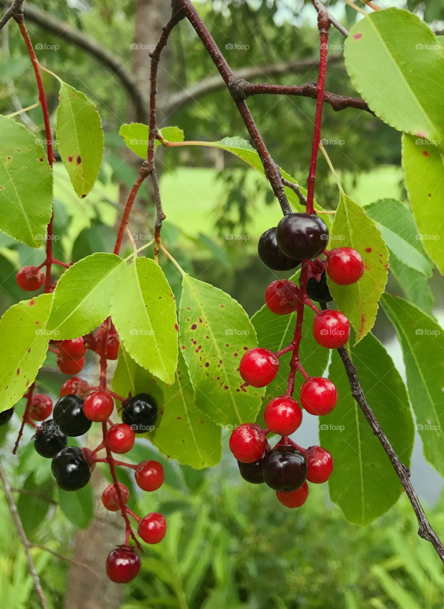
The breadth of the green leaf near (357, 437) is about 0.023 m.
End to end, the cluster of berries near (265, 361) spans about 0.058 m.
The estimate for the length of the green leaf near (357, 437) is 0.046 m.
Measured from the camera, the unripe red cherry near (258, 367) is 0.171 m away.
